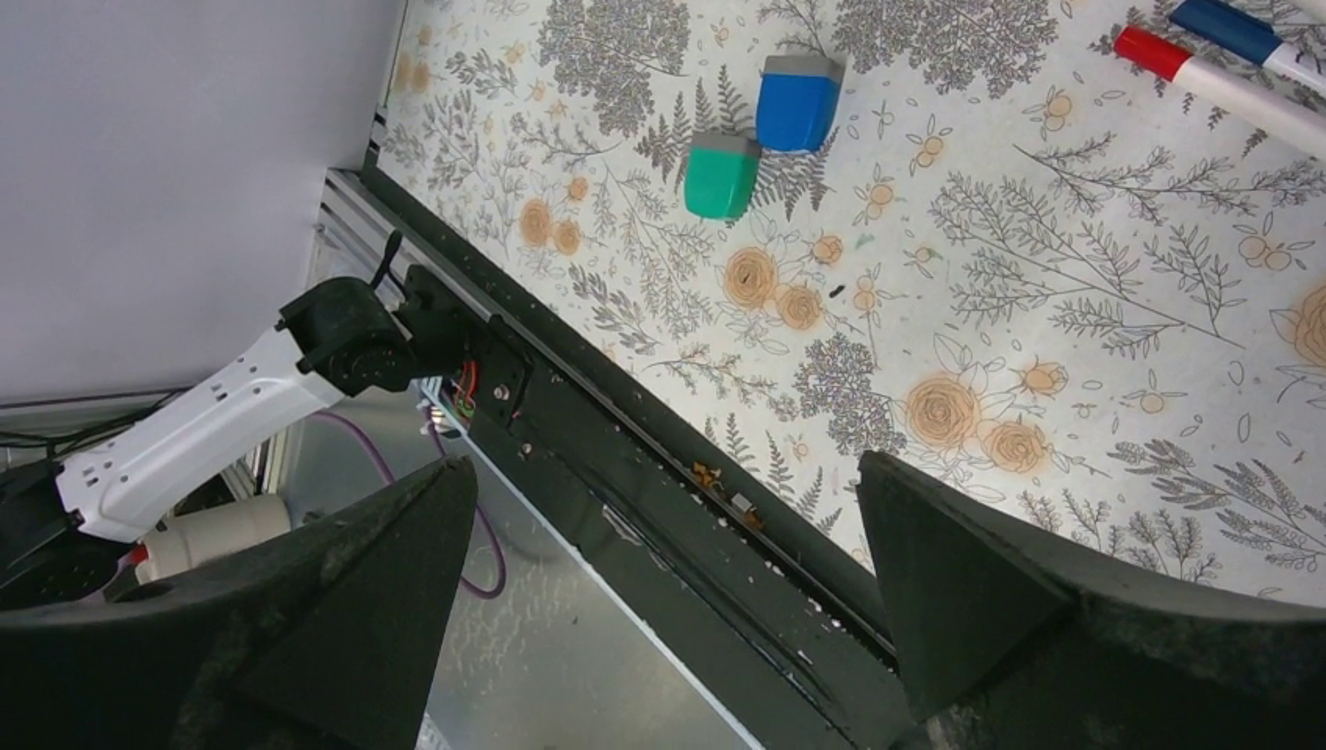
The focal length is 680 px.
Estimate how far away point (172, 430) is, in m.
0.495
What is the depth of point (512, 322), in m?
0.607
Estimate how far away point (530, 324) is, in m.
0.600
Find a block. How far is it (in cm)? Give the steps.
Location: (802, 78)
Edges: (788, 151), (806, 57)
Size in pixels = √((806 − 788)² + (151 − 57)²) = 96 px
Real size ≈ 5.3 cm
Depth = focal length × real size ÷ size in pixels = 680 × 5.3 ÷ 96 = 37.5 cm
